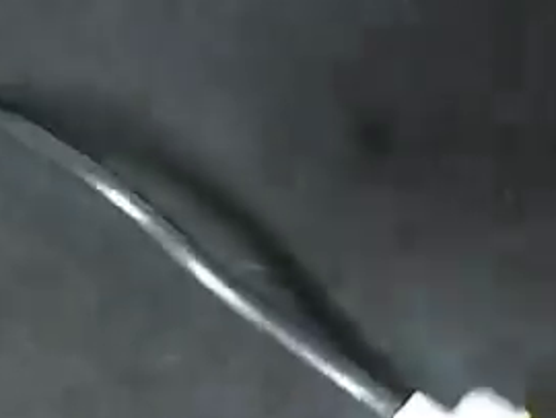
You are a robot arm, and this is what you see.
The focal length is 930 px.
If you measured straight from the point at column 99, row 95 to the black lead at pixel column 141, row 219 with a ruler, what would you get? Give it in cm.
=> About 2.9 centimetres apart.
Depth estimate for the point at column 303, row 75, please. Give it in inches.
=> The depth is 7.7 inches.
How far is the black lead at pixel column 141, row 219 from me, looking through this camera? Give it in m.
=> Looks like 0.202 metres.
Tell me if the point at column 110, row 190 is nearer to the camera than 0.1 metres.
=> No
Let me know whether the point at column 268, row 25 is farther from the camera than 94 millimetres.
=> Yes
